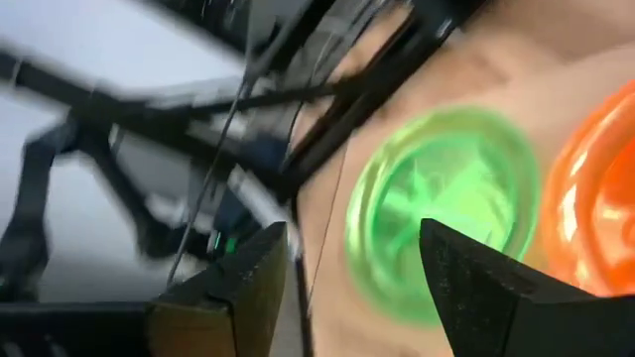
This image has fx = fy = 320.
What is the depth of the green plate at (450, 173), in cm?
23.0
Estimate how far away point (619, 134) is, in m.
0.152
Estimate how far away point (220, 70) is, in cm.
288.2
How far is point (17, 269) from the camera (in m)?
0.427
